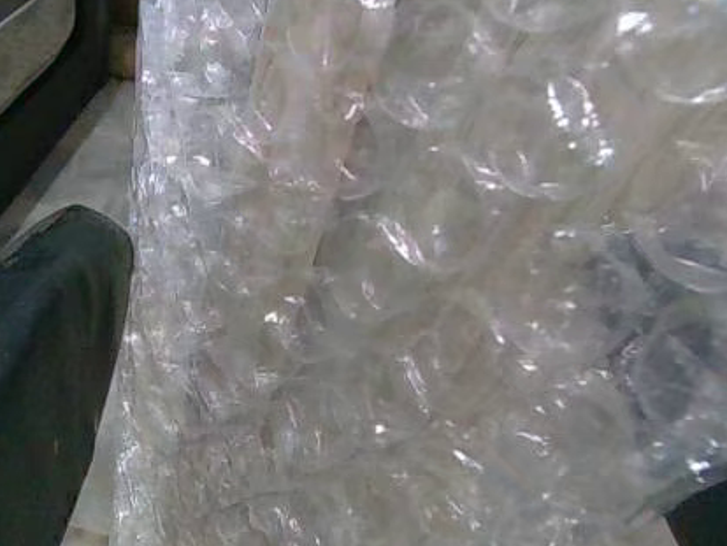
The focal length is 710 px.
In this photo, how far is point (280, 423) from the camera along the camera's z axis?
0.344ft

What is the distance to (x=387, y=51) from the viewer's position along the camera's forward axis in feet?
0.267

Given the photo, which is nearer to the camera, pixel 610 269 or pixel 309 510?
pixel 610 269

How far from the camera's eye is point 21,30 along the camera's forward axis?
98.7 cm

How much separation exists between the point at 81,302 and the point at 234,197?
0.085 feet

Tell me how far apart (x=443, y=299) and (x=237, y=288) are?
0.028 metres

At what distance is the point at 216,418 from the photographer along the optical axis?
0.108 metres

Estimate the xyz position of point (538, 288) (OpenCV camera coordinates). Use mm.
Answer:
(20, 2, 86)

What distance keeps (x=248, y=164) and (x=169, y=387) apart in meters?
0.040

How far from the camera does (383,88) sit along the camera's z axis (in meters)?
0.083

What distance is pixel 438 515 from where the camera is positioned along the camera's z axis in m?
0.102

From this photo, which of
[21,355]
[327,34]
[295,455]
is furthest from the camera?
[295,455]

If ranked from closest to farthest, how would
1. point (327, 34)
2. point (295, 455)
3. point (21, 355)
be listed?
point (21, 355)
point (327, 34)
point (295, 455)

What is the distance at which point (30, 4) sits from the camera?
3.259 ft

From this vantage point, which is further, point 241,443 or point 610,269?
point 241,443

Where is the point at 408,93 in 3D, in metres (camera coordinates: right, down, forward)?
(0.005, -0.021, 0.083)

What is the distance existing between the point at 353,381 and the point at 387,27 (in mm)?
47

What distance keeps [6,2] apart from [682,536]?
1.087 m

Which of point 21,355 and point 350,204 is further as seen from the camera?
point 350,204

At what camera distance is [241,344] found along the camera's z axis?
0.330ft

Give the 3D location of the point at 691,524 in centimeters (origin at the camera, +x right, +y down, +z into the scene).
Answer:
(3.3, 2.5, 7.8)

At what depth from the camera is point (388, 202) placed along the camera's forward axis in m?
0.088

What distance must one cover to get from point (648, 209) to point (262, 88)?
0.047 meters
